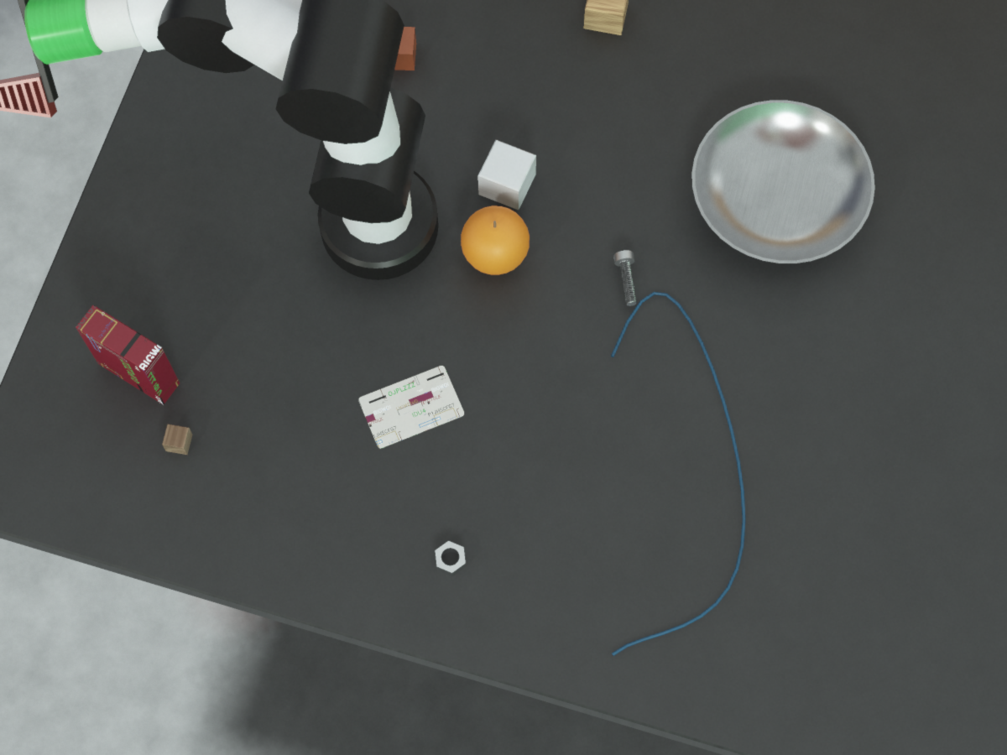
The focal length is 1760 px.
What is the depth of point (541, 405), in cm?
163.6
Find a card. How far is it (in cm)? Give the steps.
Position in the image: (411, 407)
Endpoints: (368, 423), (453, 389)
Apparent size = √((453 − 368)² + (423 − 389)²) = 92 px
Physical size ≈ 8.5 cm
Distance from the camera = focal length × physical size ÷ apparent size = 1760 × 8.5 ÷ 92 = 162.6 cm
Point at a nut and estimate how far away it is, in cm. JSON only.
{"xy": [446, 549], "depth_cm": 157.7}
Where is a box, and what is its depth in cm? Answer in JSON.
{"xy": [127, 354], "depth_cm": 155.7}
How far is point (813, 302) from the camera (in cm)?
167.1
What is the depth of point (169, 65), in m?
1.77
